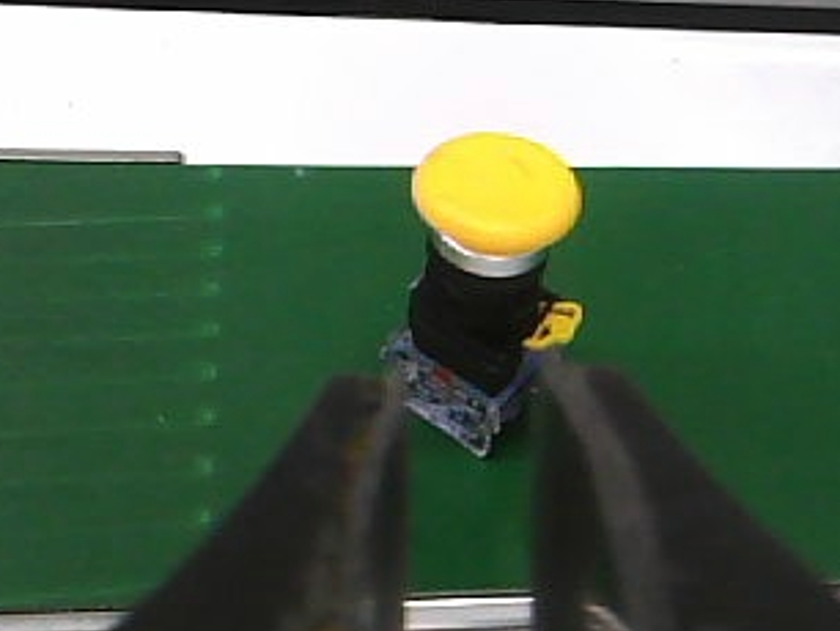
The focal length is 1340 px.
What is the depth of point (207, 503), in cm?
31.5
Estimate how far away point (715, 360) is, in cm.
36.6
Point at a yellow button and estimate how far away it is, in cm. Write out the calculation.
Location: (498, 193)
Endpoints: (413, 194), (580, 194)
Apparent span = 580 - 413 = 167 px
Real span ≈ 3.7 cm
Distance from the camera = focal length * real span / apparent span = 1340 * 3.7 / 167 = 29.7 cm
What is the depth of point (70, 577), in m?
0.296
